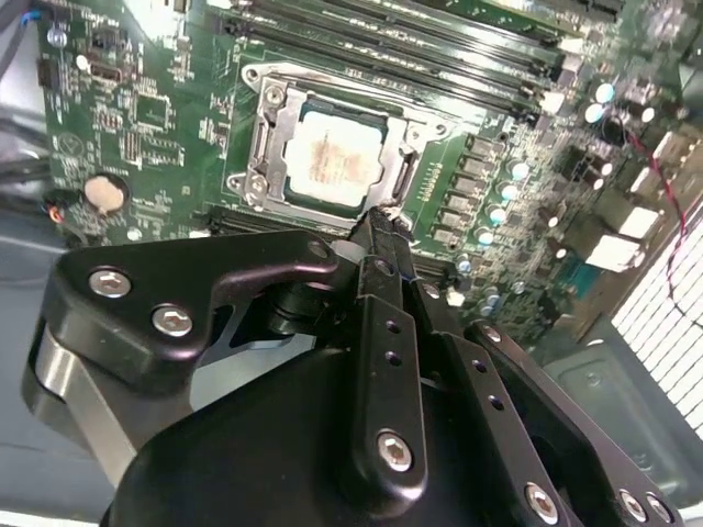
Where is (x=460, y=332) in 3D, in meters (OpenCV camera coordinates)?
(0.028, 0.018, 0.110)

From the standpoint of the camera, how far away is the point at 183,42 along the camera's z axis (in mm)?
195

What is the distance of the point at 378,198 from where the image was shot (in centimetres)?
22.7

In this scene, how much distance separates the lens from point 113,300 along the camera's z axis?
6.8 centimetres

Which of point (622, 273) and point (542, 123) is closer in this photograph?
point (542, 123)

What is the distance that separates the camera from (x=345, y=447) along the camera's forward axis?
6.3cm

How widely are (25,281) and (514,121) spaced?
0.256m

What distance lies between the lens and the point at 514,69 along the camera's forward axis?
197 mm

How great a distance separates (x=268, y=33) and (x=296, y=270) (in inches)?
5.44

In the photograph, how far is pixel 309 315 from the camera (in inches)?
4.31

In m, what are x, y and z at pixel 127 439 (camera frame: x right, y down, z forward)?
(-0.031, 0.025, 0.061)

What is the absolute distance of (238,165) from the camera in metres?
0.225

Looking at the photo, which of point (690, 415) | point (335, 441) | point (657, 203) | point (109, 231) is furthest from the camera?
point (109, 231)

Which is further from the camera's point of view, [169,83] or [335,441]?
[169,83]

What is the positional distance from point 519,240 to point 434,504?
0.208 meters

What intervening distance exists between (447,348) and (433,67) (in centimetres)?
14.9

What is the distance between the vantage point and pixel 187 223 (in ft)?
0.801

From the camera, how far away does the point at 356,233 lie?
6.09 inches

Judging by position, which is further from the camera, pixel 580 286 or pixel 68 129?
pixel 580 286

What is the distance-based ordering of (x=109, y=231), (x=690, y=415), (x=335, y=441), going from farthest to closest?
1. (x=109, y=231)
2. (x=690, y=415)
3. (x=335, y=441)

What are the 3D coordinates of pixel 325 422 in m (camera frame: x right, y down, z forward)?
(-0.004, 0.026, 0.070)

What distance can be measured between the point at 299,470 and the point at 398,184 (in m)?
0.182

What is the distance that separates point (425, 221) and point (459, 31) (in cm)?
9.5
